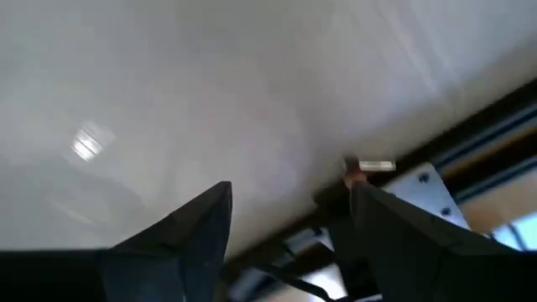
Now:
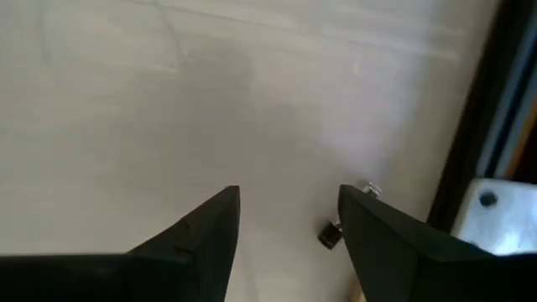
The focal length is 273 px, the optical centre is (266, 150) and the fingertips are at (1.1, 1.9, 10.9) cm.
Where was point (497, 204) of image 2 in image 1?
[428, 181]
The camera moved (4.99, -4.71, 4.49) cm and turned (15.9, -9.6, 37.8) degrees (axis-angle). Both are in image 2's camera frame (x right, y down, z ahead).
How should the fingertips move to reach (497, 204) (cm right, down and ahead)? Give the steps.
In image 1: (428, 181)
Lens distortion: small
With the camera's turn undone = (428, 181) rotated by (-15.9, 9.6, -37.8) degrees = (505, 124)
Shift in y = 124 - 204 = -80 px
Pixels from centre = 124 - 150 = -26 px
Depth = (focal length · move down - pixels from centre · move ahead) / shift = (273 · (-4.71) - (-26) · 4.49) / (-80) = (-1285.83 - (-116.74)) / (-80) = -1169.09 / (-80) = 14.6 cm
Right of the camera ≈ 12.6 cm
Down from the camera ≈ 2.9 cm
From the fingertips = (right, down, depth) - fingertips = (12.6, 2.9, 14.6) - (1.1, 1.9, 10.9) = (11.5, 1.0, 3.7) cm
Would closing now pinch that exact spot? no
